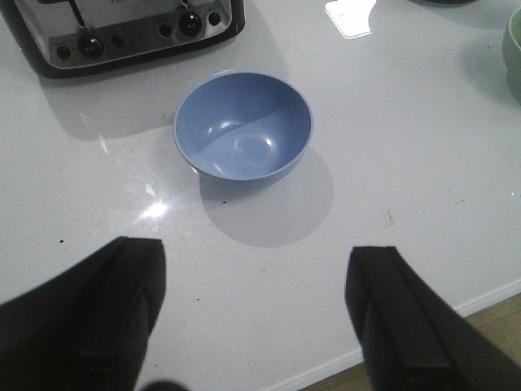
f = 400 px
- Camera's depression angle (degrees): 60°
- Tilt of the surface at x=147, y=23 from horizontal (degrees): 68°
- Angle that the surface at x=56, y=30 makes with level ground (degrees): 88°
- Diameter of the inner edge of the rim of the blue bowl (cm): 12.5 cm
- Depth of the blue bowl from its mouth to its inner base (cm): 5.4 cm
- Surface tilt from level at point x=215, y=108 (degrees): 64°
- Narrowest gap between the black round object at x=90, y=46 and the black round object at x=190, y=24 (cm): 8.8 cm
